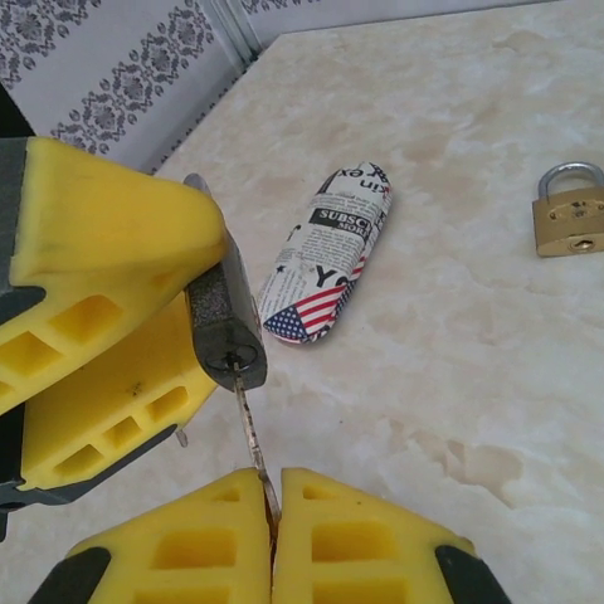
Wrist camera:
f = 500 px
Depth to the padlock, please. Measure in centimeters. approximately 29.9 cm
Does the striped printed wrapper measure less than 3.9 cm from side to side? no
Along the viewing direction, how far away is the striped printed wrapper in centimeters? approximately 36.3 cm
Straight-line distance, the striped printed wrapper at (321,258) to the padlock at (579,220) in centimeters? approximately 16.4 cm
